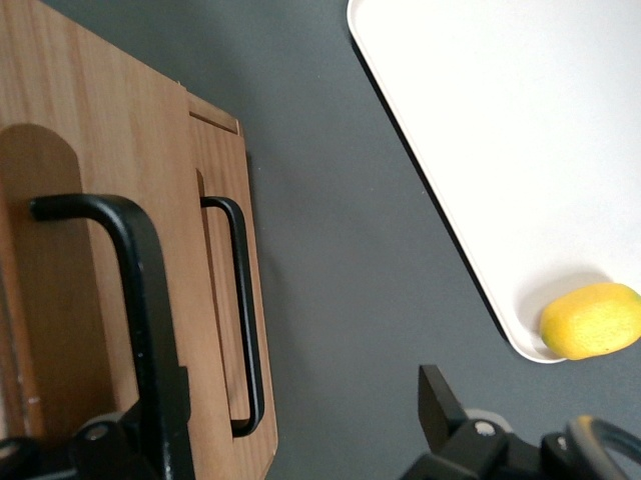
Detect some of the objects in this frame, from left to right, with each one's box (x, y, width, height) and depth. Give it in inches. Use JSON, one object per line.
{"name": "wooden cabinet", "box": [0, 0, 277, 480], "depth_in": 5.9}
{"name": "white tray", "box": [348, 0, 293, 363], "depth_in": 13.2}
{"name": "yellow lemon", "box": [540, 283, 101, 77], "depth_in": 12.0}

